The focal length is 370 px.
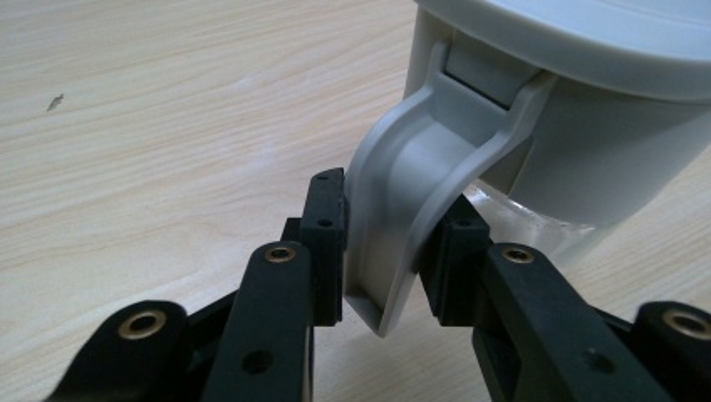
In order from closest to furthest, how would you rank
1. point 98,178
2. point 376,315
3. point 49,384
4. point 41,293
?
point 376,315, point 49,384, point 41,293, point 98,178

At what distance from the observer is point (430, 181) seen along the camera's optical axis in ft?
0.263

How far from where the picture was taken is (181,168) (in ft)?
0.632

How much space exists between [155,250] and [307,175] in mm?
79

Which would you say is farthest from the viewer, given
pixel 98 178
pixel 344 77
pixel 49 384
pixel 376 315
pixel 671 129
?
pixel 344 77

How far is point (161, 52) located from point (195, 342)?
0.257 metres

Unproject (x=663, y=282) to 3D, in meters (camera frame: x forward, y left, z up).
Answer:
(0.153, -0.131, -0.034)

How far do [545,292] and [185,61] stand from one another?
0.265 metres

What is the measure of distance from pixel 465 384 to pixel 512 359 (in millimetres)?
71

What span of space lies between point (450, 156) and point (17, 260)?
0.193m

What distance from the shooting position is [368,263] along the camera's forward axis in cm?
9.9

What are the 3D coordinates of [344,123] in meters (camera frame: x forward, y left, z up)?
(0.212, 0.006, 0.046)

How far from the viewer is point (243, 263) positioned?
0.159 meters

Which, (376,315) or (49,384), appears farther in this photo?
(49,384)

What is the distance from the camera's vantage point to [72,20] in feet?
0.926

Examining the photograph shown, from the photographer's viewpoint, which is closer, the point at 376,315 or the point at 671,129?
the point at 671,129

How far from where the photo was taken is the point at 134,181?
187mm

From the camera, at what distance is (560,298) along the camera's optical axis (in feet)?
0.201

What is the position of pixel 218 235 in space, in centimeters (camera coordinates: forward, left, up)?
(16.8, 6.3, -1.6)

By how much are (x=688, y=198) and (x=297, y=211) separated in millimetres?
193

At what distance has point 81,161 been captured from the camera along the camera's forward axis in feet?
0.642

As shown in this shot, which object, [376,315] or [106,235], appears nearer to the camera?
[376,315]

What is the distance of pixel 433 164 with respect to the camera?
8.1cm
